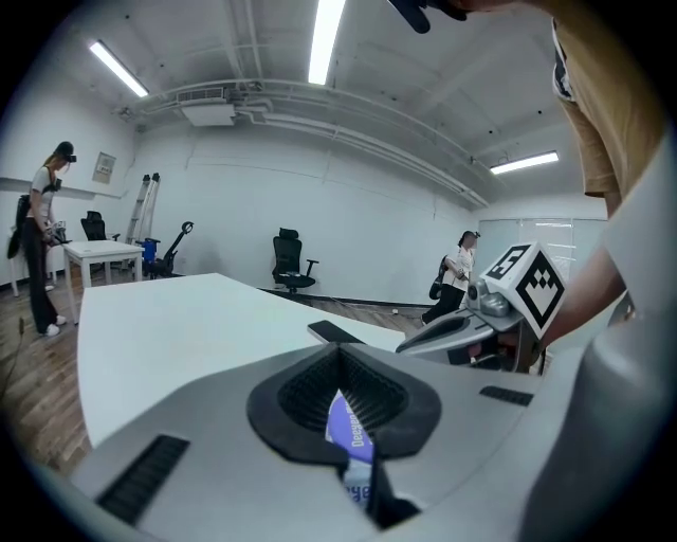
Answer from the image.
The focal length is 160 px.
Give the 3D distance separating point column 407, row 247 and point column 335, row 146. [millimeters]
2451 millimeters
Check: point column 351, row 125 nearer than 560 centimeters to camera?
yes
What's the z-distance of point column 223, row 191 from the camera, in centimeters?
224.6 centimeters
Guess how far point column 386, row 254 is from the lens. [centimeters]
309.3 centimeters
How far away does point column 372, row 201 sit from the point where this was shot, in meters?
2.869 meters
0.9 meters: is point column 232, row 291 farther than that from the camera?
no
